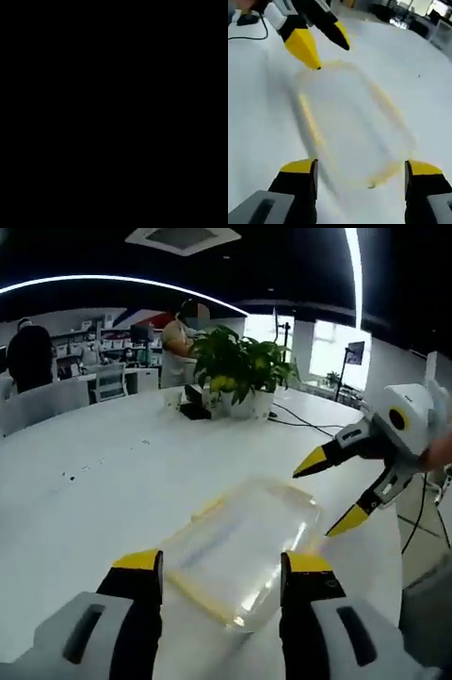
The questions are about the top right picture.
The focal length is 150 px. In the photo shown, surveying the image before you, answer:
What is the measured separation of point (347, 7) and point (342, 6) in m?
0.23

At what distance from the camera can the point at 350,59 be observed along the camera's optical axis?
383 mm

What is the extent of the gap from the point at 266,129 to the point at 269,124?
1.1cm

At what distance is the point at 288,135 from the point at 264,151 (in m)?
0.05

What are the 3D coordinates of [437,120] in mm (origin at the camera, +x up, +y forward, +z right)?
(-27, 297, 230)

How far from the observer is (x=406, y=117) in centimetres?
28.3

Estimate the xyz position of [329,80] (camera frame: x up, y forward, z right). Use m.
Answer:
(0.067, 0.307, -0.023)

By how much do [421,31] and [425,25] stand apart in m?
0.25

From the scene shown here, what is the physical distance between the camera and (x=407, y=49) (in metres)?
0.56

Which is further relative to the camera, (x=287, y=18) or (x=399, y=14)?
(x=399, y=14)

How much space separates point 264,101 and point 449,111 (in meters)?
0.45

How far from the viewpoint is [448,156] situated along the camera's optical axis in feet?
0.78

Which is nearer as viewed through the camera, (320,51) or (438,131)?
(438,131)

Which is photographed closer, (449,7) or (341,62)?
(341,62)

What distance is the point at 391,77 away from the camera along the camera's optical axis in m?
0.37

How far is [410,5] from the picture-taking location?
3.75 meters

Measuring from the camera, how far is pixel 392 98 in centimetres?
31.1

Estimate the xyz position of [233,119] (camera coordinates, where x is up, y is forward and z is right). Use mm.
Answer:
(-18, 197, -176)

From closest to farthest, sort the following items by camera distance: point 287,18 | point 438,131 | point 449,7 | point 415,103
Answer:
point 287,18, point 438,131, point 415,103, point 449,7

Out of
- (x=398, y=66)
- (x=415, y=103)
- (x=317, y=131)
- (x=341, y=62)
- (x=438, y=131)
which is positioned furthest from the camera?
(x=398, y=66)

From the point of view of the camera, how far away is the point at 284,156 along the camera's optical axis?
188 mm

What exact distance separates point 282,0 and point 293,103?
0.17 metres

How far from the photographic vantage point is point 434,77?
0.45m
